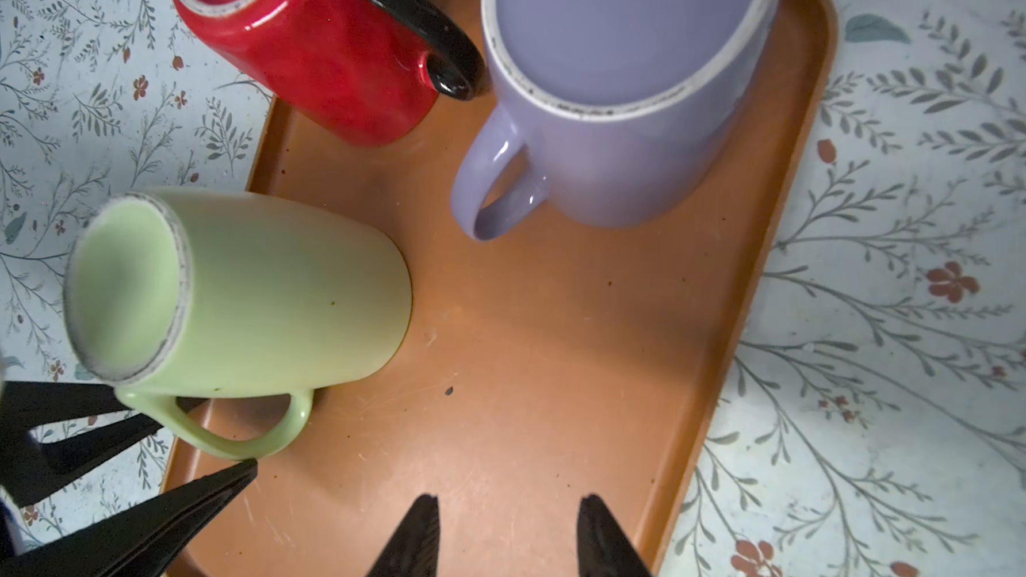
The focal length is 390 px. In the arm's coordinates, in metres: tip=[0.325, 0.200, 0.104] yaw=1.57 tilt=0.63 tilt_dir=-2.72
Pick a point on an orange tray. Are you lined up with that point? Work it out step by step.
Orange tray: pixel (542, 396)
Spot straight below the gripper: (561, 431)
Error right in the picture: about -0.008 m
Error up in the picture: about 0.014 m
Picture right, in the arm's axes = (cos(yaw), sin(yaw)) = (cos(1.57), sin(1.57)) = (0.001, 1.000)
Picture up, in the arm's axes = (-sin(yaw), cos(yaw)) = (-1.000, 0.001)
Move = error right * picture right + error up * picture up = -0.008 * (0.001, 1.000) + 0.014 * (-1.000, 0.001) = (-0.014, -0.008) m
New position = tip + move = (0.325, 0.200) + (-0.014, -0.008) = (0.311, 0.192) m
Distance to move = sqrt((-0.014)^2 + (-0.008)^2) = 0.016 m
Lined up (within 0.02 m)? 0.016 < 0.02, so yes
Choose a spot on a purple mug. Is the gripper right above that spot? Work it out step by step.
Purple mug: pixel (623, 43)
Spot straight below the gripper: (561, 431)
Error right in the picture: about 0.032 m
Error up in the picture: about 0.110 m
Picture right, in the arm's axes = (cos(yaw), sin(yaw)) = (cos(1.57), sin(1.57)) = (0.001, 1.000)
Picture up, in the arm's axes = (-sin(yaw), cos(yaw)) = (-1.000, 0.001)
Move = error right * picture right + error up * picture up = 0.032 * (0.001, 1.000) + 0.110 * (-1.000, 0.001) = (-0.110, 0.032) m
New position = tip + move = (0.325, 0.200) + (-0.110, 0.032) = (0.215, 0.232) m
Distance to move = sqrt((-0.110)^2 + 0.032^2) = 0.115 m
Lined up (within 0.02 m)? 0.115 >= 0.02, so no
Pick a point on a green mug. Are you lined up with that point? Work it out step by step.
Green mug: pixel (232, 295)
Spot straight below the gripper: (561, 431)
Error right in the picture: about -0.090 m
Error up in the picture: about 0.054 m
Picture right, in the arm's axes = (cos(yaw), sin(yaw)) = (cos(1.57), sin(1.57)) = (0.001, 1.000)
Picture up, in the arm's axes = (-sin(yaw), cos(yaw)) = (-1.000, 0.001)
Move = error right * picture right + error up * picture up = -0.090 * (0.001, 1.000) + 0.054 * (-1.000, 0.001) = (-0.054, -0.090) m
New position = tip + move = (0.325, 0.200) + (-0.054, -0.090) = (0.271, 0.110) m
Distance to move = sqrt((-0.054)^2 + (-0.090)^2) = 0.105 m
Lined up (within 0.02 m)? 0.105 >= 0.02, so no
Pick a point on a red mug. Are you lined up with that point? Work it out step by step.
Red mug: pixel (331, 29)
Spot straight below the gripper: (561, 431)
Error right in the picture: about -0.073 m
Error up in the picture: about 0.151 m
Picture right, in the arm's axes = (cos(yaw), sin(yaw)) = (cos(1.57), sin(1.57)) = (0.001, 1.000)
Picture up, in the arm's axes = (-sin(yaw), cos(yaw)) = (-1.000, 0.001)
Move = error right * picture right + error up * picture up = -0.073 * (0.001, 1.000) + 0.151 * (-1.000, 0.001) = (-0.151, -0.073) m
New position = tip + move = (0.325, 0.200) + (-0.151, -0.073) = (0.174, 0.127) m
Distance to move = sqrt((-0.151)^2 + (-0.073)^2) = 0.168 m
Lined up (within 0.02 m)? 0.168 >= 0.02, so no
